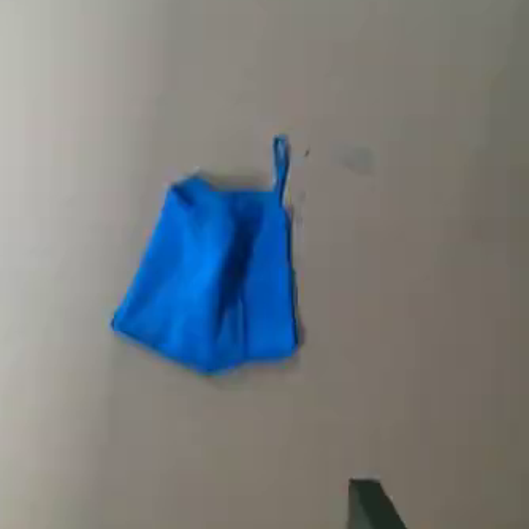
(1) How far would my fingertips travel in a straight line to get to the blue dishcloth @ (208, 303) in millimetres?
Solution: The Euclidean distance from the gripper fingertips to the blue dishcloth @ (208, 303) is 366 millimeters.
